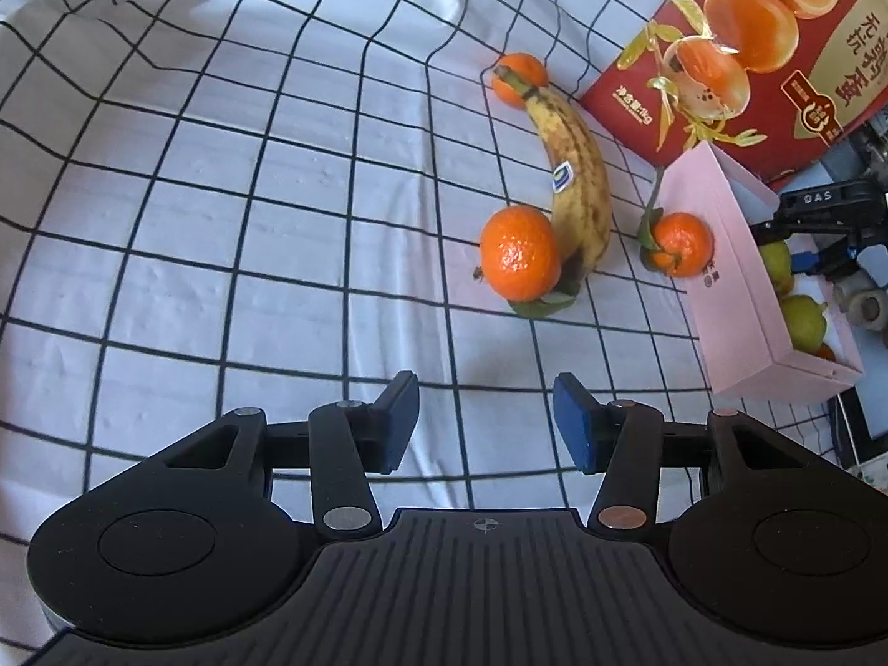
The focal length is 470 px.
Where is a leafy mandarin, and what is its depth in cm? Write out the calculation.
Pixel: (519, 252)
Endpoints: (518, 206), (522, 300)
Apparent size = √((522 - 518)² + (300 - 206)²) = 94 px
Actual size ≈ 4.3 cm
Depth = focal length · actual size / apparent size = 470 · 4.3 / 94 = 21.5 cm
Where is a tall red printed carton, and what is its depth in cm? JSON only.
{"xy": [788, 14], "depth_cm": 27.8}
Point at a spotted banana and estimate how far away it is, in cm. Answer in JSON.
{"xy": [577, 176], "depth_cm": 27.3}
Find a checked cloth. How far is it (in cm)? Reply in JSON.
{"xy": [202, 169], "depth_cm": 17.8}
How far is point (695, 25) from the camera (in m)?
0.32
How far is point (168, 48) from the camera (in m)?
0.20
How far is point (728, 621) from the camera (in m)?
0.04
